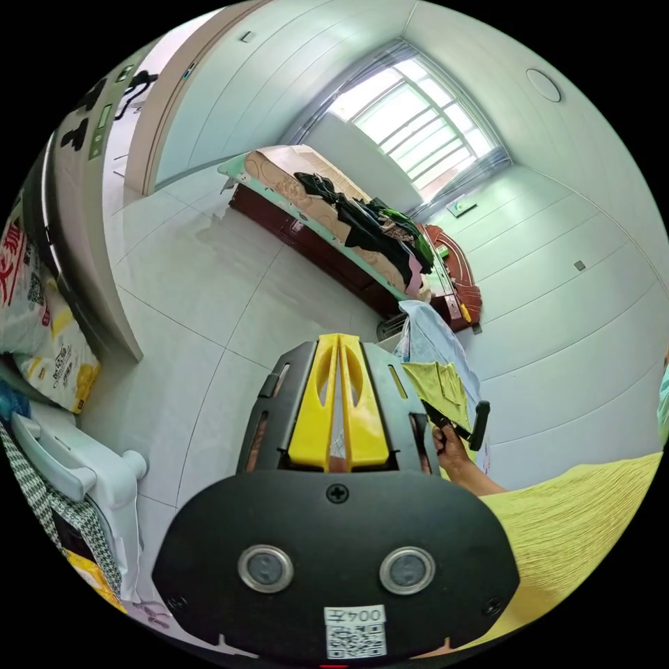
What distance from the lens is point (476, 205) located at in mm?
3285

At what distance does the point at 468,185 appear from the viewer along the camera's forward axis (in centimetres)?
304.8

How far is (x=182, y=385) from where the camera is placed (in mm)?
1296

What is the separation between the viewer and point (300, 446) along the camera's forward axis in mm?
64

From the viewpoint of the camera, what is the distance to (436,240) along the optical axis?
12.235 feet

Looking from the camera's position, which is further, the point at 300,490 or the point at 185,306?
the point at 185,306

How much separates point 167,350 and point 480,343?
411.7 cm

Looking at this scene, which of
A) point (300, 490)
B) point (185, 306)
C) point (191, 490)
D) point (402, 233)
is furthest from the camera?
point (402, 233)

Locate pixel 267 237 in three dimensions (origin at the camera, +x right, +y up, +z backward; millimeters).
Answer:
(-983, 1453, -2483)

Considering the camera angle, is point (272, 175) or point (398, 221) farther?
point (398, 221)

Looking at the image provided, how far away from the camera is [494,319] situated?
2704 mm

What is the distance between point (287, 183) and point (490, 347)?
12.386 ft

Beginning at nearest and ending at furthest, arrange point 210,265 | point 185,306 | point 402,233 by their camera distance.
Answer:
point 185,306 < point 210,265 < point 402,233

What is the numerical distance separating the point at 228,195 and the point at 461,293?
14.135 ft

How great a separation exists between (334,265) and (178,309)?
7.384 ft

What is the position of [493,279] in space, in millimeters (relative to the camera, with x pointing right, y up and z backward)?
(2904, 1134, -2871)

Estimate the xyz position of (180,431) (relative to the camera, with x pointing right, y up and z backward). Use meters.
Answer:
(-1.240, -0.723, -1.152)

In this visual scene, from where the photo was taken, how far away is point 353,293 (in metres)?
3.278

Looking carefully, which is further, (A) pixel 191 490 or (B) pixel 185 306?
(B) pixel 185 306

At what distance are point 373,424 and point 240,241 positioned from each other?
2.755 m

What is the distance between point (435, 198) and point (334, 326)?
4121mm

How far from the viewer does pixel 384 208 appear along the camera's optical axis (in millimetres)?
2709

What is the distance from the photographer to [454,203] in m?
3.663
